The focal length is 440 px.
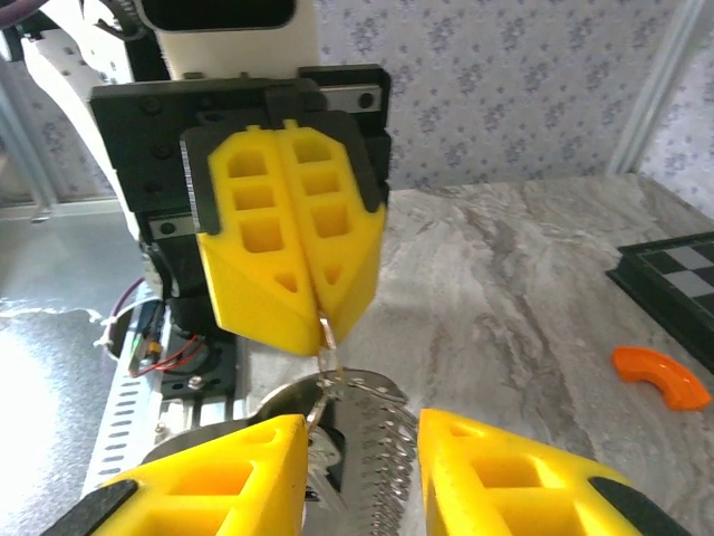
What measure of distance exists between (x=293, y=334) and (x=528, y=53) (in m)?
0.74

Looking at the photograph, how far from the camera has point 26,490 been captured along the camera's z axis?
34.9cm

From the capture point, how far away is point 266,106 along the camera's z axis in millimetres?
136

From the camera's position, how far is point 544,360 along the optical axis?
463 mm

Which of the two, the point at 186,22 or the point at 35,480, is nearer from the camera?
the point at 186,22

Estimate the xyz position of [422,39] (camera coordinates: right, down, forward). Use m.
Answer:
(0.095, -0.339, 0.642)

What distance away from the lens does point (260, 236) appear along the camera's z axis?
0.12 metres

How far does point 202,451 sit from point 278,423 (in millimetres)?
15

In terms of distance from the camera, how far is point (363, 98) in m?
0.16

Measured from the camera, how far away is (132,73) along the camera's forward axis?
0.23 meters

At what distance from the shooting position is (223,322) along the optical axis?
0.12 metres

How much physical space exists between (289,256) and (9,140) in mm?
707

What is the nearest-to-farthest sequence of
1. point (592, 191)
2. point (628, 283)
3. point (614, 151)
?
point (628, 283) < point (592, 191) < point (614, 151)

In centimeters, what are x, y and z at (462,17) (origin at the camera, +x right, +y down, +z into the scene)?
(15.3, -36.9, 63.5)

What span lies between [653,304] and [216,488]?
0.58 metres

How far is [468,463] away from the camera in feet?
0.23

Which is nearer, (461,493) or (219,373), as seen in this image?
(461,493)

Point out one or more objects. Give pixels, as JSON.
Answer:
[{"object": "keyring", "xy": [331, 380]}]
